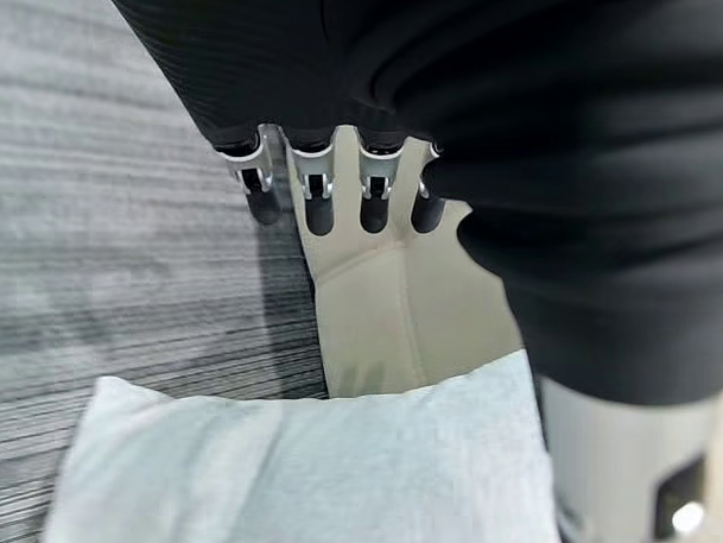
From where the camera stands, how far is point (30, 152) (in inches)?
21.54

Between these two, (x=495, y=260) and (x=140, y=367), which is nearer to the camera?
(x=495, y=260)

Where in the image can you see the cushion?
[299, 472]

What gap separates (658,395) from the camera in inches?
2.58

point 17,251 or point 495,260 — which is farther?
point 17,251

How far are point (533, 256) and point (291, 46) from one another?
0.059m

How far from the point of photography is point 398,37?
0.194 ft

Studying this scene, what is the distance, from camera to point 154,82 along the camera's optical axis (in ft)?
2.229

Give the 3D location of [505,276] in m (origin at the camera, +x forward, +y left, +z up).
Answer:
(0.072, -0.028, -0.001)

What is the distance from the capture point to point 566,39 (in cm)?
4.7

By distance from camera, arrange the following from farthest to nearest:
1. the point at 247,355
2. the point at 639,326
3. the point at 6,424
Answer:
the point at 247,355
the point at 6,424
the point at 639,326

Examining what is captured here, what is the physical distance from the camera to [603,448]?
0.076 m

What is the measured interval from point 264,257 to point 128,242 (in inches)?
8.15

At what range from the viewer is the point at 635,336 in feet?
0.200

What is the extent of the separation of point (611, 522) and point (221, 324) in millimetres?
605

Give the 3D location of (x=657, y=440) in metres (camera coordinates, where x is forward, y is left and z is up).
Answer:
(0.070, -0.058, -0.033)

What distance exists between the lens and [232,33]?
70mm

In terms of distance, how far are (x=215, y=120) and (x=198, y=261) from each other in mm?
573
